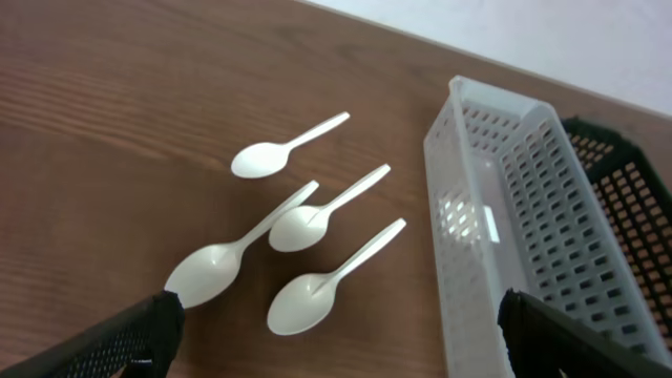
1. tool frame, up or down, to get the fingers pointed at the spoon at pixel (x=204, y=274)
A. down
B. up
A
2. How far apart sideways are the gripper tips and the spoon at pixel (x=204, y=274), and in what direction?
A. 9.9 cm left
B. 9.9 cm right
A
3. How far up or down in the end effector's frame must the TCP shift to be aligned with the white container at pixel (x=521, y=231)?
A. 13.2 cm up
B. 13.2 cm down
B
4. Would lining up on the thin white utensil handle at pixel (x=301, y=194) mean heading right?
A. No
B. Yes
A
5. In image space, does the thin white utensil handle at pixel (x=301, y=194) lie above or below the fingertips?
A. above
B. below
A
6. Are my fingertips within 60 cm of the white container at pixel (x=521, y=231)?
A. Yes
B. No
A
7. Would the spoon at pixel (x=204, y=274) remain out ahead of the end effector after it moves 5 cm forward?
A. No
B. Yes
B
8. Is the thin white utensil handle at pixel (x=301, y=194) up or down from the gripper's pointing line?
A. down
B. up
A
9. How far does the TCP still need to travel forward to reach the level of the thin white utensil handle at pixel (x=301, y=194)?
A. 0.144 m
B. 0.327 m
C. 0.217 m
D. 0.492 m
C
